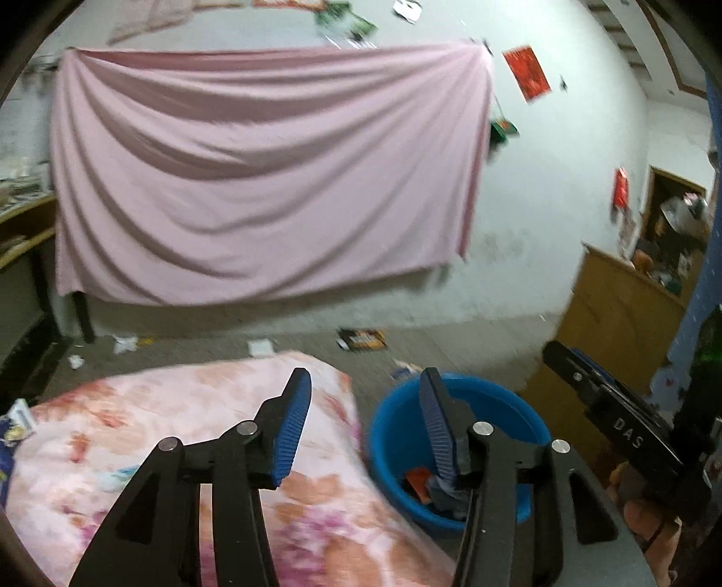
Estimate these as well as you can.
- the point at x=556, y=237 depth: 150.8 centimeters.
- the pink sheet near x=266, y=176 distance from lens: 84.8 centimeters.
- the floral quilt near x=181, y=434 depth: 22.7 centimeters.
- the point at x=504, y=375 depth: 117.1 centimeters.
